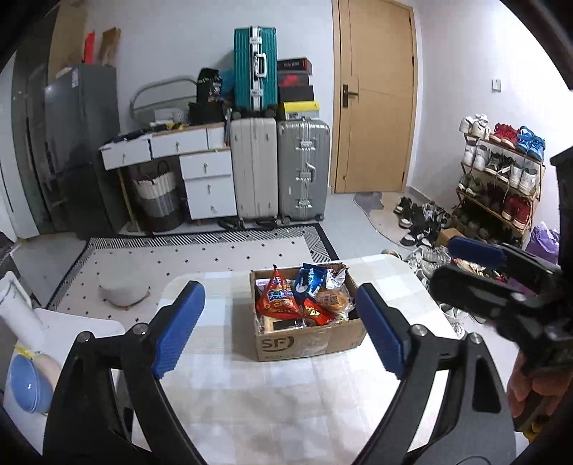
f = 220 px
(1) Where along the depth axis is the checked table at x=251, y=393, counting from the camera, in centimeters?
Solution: ~33.6 centimetres
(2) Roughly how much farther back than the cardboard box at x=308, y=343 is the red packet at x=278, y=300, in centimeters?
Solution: ~5.8 centimetres
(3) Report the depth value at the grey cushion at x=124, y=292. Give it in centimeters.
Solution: ~92.1 centimetres
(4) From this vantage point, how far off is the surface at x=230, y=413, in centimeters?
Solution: ~29.5 centimetres
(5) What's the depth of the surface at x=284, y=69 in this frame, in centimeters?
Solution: ~135.6 centimetres
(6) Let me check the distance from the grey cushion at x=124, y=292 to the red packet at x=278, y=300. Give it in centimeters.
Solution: ~96.7 centimetres
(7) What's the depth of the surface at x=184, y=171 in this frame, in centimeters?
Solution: ~142.3 centimetres
